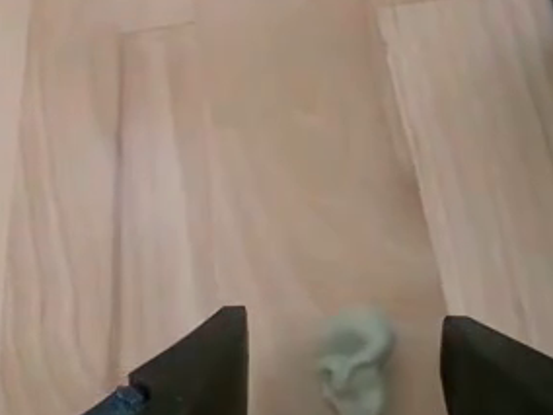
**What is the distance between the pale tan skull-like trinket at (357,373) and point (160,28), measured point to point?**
0.105 m

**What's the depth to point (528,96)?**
0.148 m

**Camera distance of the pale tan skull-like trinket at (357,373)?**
0.119 m

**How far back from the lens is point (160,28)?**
0.171 m

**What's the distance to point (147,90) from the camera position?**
0.160 m

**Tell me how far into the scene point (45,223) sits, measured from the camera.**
0.145 m

